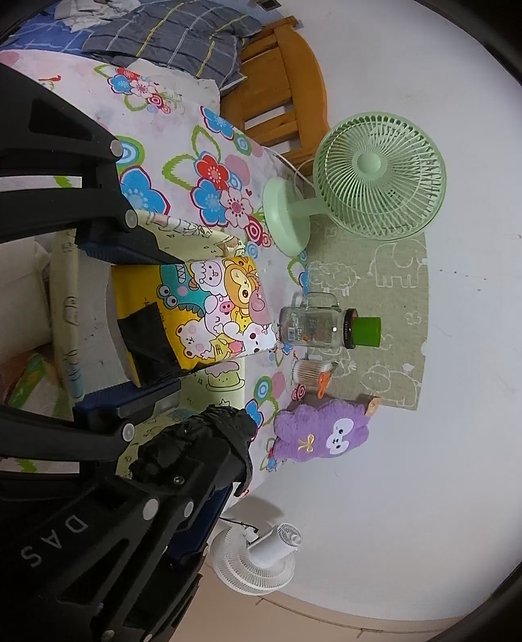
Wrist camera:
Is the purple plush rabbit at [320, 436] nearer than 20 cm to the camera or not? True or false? False.
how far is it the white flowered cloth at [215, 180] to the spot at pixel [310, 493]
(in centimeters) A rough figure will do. I'd say 81 cm.
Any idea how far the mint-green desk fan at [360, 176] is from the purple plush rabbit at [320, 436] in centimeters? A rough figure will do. roughly 47 cm
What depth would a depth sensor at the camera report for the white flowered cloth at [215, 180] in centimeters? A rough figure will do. Depth: 33 cm.
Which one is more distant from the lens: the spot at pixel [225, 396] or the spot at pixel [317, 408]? The spot at pixel [317, 408], I'd say.
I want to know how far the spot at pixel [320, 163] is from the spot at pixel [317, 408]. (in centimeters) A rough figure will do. Somewhere around 47 cm.
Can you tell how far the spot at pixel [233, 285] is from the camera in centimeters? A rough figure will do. About 12 cm from the camera.
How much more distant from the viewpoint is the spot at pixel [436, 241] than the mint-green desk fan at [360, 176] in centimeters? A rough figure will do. 11 cm.
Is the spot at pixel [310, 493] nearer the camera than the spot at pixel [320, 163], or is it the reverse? The spot at pixel [320, 163] sits closer.
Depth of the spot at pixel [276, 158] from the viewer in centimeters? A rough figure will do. 46 cm from the camera.
